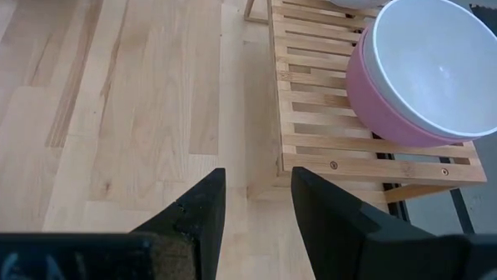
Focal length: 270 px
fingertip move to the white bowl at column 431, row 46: right by 20.8 centimetres, up by 4.1 centimetres and forward by 21.1 centimetres
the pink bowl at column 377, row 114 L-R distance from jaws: right by 12.7 centimetres
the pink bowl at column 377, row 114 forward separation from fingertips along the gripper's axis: 14.8 centimetres
